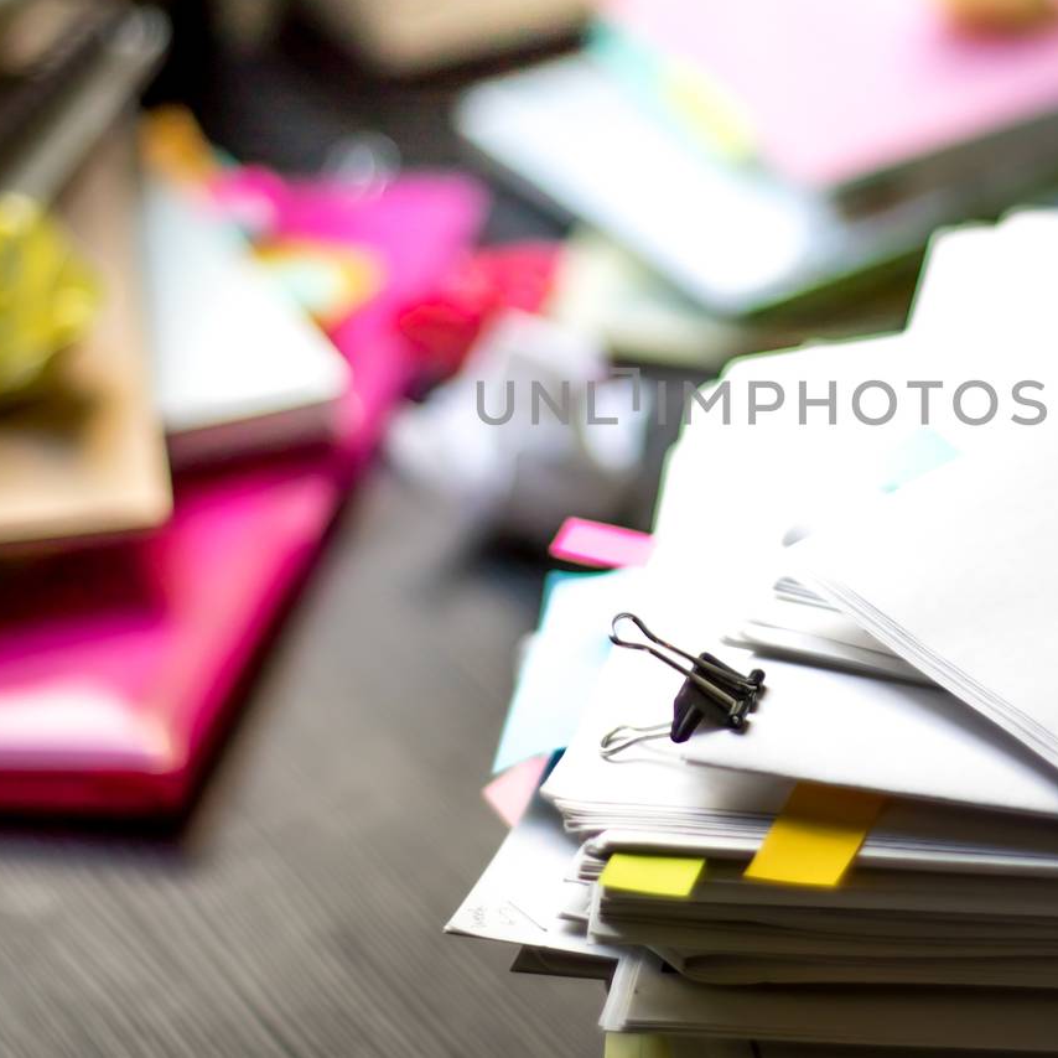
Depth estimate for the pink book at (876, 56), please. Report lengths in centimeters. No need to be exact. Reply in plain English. The pink book at (876, 56) appears at a camera distance of 75 centimeters.
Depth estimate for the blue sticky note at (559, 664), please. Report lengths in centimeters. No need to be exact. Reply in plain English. The blue sticky note at (559, 664) appears at a camera distance of 52 centimeters.
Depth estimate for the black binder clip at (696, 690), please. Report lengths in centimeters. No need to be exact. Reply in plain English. The black binder clip at (696, 690) appears at a camera distance of 46 centimeters.
